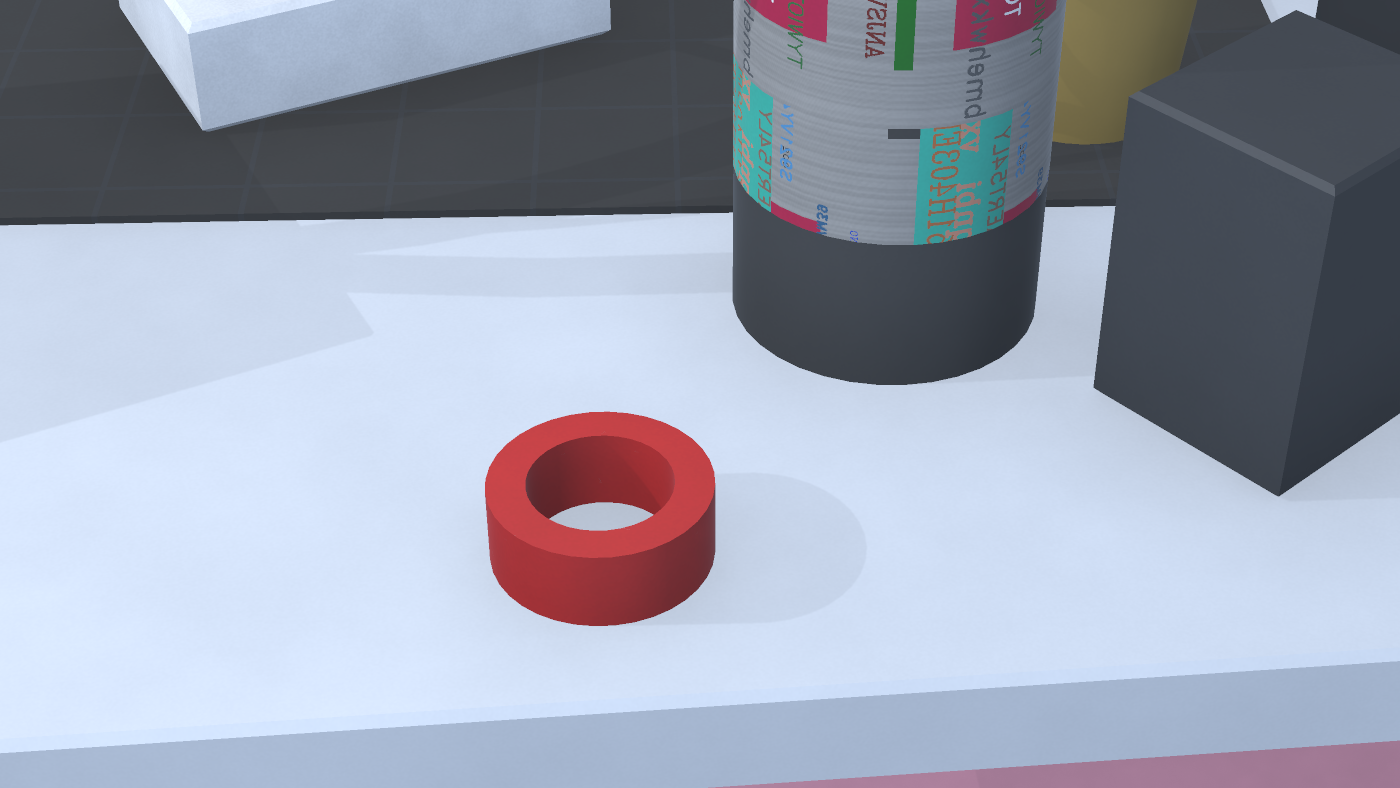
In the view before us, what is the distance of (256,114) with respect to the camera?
0.653m

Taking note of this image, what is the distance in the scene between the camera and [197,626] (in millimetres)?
495

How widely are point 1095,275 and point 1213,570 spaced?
113 millimetres

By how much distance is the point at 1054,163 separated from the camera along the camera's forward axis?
0.636m

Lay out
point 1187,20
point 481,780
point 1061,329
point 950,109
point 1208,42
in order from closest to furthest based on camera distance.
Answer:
point 481,780
point 950,109
point 1061,329
point 1187,20
point 1208,42

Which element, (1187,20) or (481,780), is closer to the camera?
(481,780)

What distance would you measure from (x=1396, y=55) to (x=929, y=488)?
5.54 inches

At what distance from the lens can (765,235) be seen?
1.816 ft

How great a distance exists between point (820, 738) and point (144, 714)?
0.138m

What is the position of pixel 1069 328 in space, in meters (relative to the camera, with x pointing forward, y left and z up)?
(0.579, -0.091, 0.016)

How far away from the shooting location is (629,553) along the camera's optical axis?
484mm

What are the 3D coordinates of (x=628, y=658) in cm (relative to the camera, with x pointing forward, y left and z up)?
(48.6, 1.5, -5.5)

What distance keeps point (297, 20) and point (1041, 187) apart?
0.713 ft

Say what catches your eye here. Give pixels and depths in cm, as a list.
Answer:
- block (1260, 251): 49.9 cm

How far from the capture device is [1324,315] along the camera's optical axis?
499mm

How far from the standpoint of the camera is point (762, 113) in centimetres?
53.5

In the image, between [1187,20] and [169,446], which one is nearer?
[169,446]

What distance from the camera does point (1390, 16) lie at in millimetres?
629
